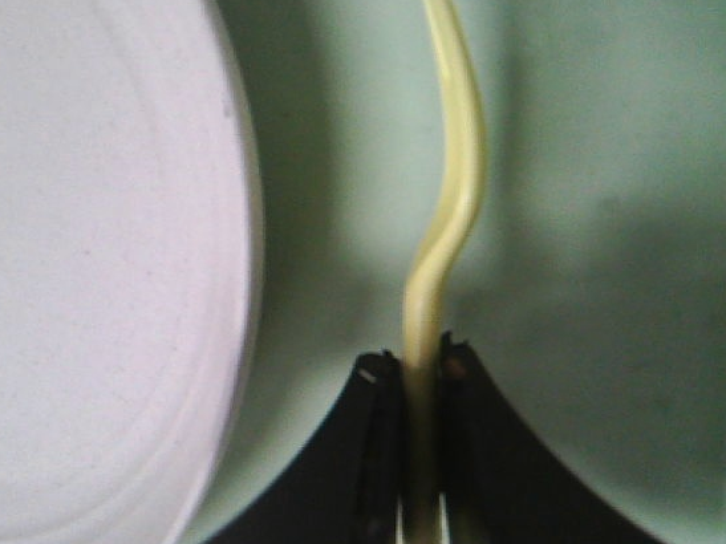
fingers to the plate at pixel (122, 211) forward along the gripper's axis (millimeters):
49
jaw alignment to the plate at pixel (122, 211) (millimeters):
71 to the left and 19 up
